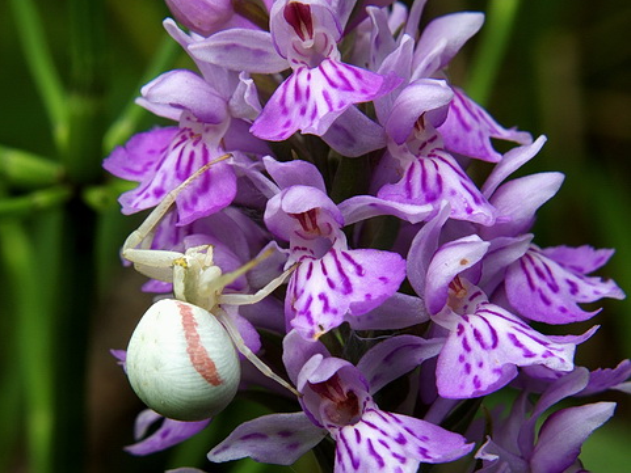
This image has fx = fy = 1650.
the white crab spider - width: 11 millimetres.
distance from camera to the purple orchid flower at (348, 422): 111 millimetres.
